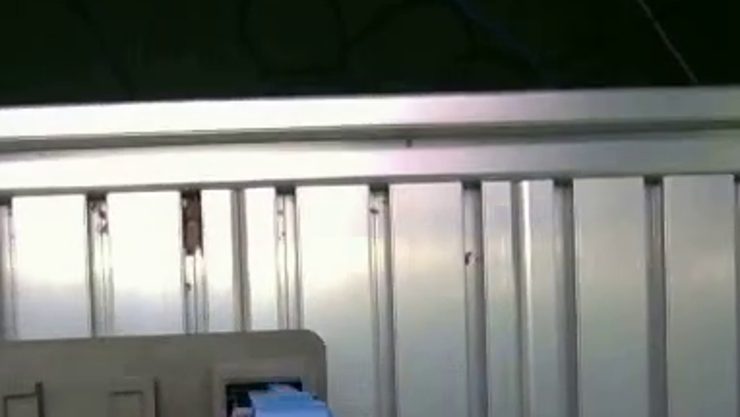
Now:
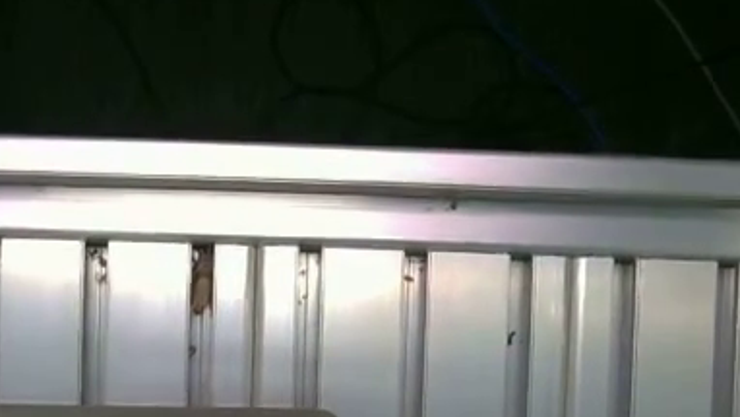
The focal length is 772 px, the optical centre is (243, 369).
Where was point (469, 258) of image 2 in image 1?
[426, 189]
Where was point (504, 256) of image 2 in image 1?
[457, 185]
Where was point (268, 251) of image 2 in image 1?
[248, 194]
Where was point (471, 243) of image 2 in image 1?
[427, 175]
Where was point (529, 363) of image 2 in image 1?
[485, 278]
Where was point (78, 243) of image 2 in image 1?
[80, 197]
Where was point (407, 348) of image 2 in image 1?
[377, 272]
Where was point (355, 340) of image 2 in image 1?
[331, 268]
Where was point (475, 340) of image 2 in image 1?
[436, 261]
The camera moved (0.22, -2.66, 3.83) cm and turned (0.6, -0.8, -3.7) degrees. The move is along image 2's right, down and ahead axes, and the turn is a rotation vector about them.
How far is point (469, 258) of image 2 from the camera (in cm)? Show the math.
In image 1: (426, 189)
Lens distortion: small
Corrected for the turn = (426, 189) rotated by (-0.6, 0.8, 3.7) degrees = (448, 209)
Disparity in y = 209 - 258 = -49 px
Pixels from centre = 209 - 369 = -160 px
Depth = (focal length · move down - pixels from centre · move ahead) / disparity = (772 · (-2.66) - (-160) · 3.83) / (-49) = (-2053.52 - (-612.8)) / (-49) = -1440.72 / (-49) = 29.4 cm
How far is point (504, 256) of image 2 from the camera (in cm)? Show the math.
In image 1: (457, 185)
Lens distortion: small
Corrected for the turn = (457, 185) rotated by (-0.6, 0.8, 3.7) degrees = (479, 207)
Disparity in y = 207 - 256 = -49 px
Pixels from centre = 207 - 369 = -162 px
Depth = (focal length · move down - pixels from centre · move ahead) / disparity = (772 · (-2.66) - (-162) · 3.83) / (-49) = (-2053.52 - (-620.46)) / (-49) = -1433.06 / (-49) = 29.2 cm
